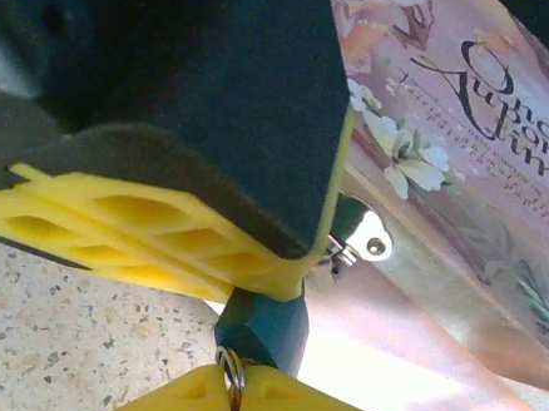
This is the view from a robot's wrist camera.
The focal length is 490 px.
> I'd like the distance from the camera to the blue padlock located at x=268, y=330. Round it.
4 in
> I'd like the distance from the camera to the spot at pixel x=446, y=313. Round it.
5 in
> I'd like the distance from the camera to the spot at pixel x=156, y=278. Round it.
4 in
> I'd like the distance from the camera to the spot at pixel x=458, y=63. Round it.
8 in
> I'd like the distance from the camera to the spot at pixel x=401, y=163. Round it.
5 in
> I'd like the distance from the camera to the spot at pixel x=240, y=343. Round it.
4 in
